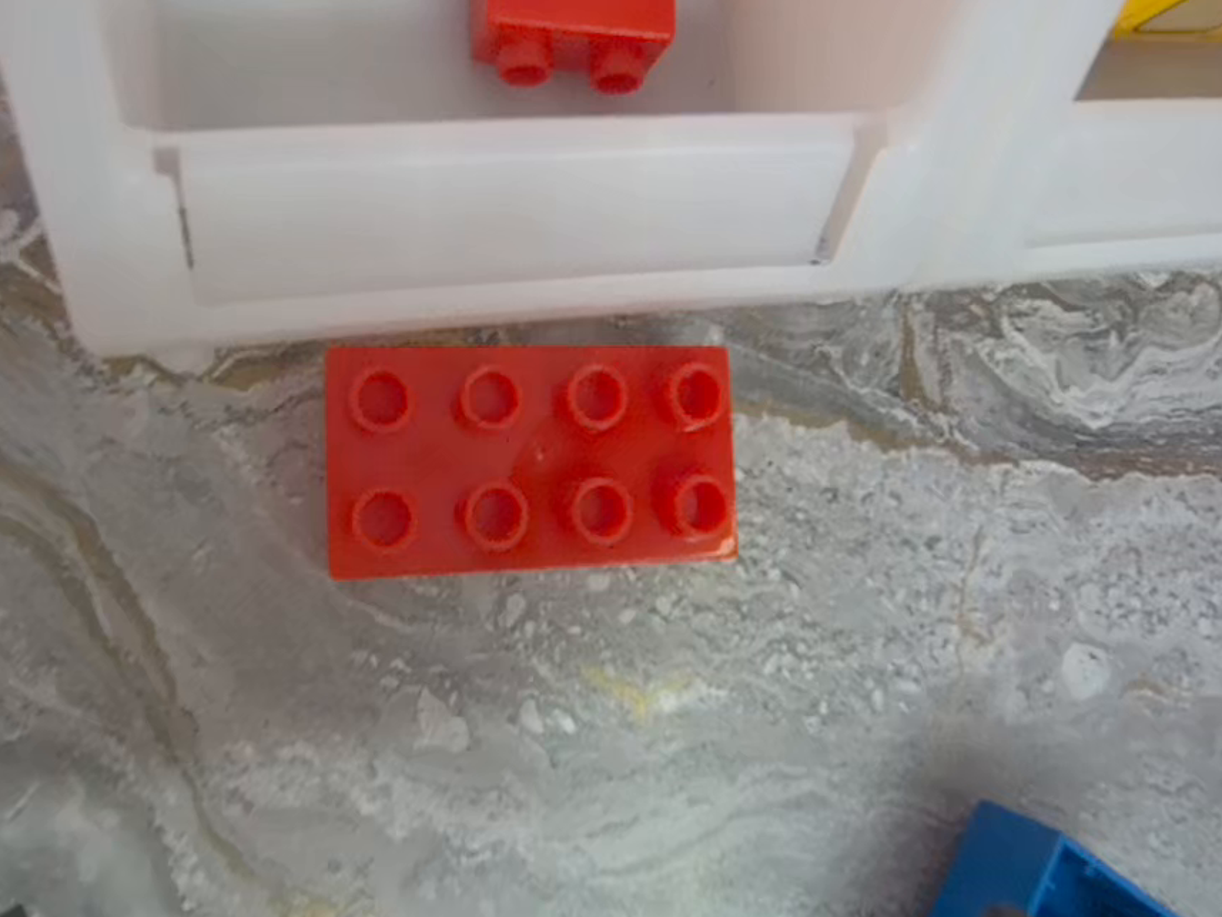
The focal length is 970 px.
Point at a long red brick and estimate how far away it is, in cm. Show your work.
Position in the image: (529, 461)
Opposite edges: (324, 464), (733, 453)
Size in the image = sqrt((733 - 324)^2 + (464 - 453)^2) = 409 px
Real size: about 6.3 cm
Depth = focal length * real size / size in the image = 970 * 6.3 / 409 = 14.9 cm
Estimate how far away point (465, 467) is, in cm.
14.3
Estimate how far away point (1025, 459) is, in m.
0.186
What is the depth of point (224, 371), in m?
0.155
